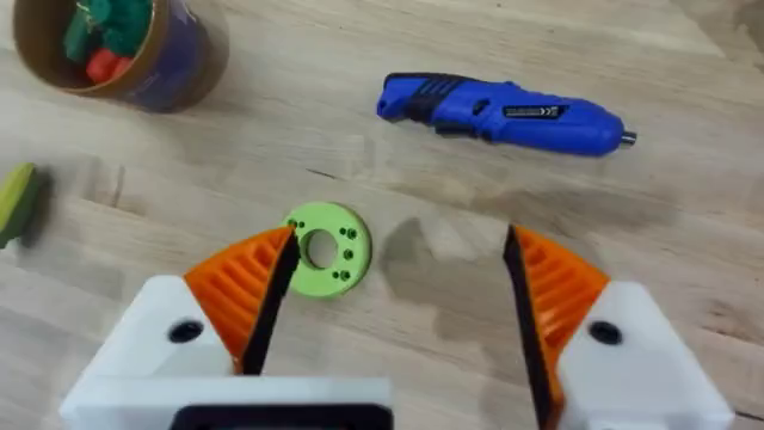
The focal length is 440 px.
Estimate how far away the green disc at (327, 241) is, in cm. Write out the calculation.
Actual span ≈ 8.6 cm
Edge pixels: (323, 202), (334, 296)
Span in the image = sqrt((334 - 323)^2 + (296 - 202)^2) = 95 px
Distance = focal length * actual span / span in the image = 440 * 8.6 / 95 = 39.8 cm
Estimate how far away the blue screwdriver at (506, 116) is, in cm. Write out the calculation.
Actual span ≈ 4.8 cm
Edge pixels: (503, 142), (512, 82)
Span in the image = sqrt((512 - 503)^2 + (142 - 82)^2) = 61 px
Distance = focal length * actual span / span in the image = 440 * 4.8 / 61 = 34.6 cm
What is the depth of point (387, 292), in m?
0.409
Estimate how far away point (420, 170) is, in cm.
41.1
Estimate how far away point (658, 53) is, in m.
0.381
